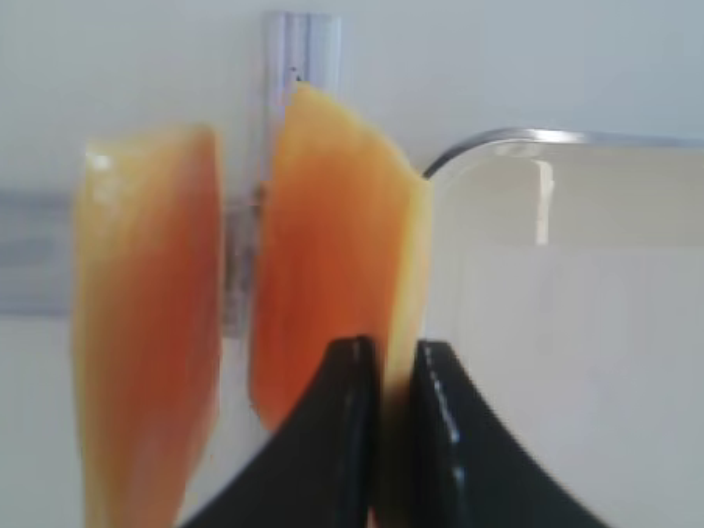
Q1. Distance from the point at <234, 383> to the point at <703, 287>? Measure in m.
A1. 0.138 meters

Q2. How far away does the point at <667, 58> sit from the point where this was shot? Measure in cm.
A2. 19.5 centimeters

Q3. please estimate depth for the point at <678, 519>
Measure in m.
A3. 0.240 meters

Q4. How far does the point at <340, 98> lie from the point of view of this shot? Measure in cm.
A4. 20.1 centimeters

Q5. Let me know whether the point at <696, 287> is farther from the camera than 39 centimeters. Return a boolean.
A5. False

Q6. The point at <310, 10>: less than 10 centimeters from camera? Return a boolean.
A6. False

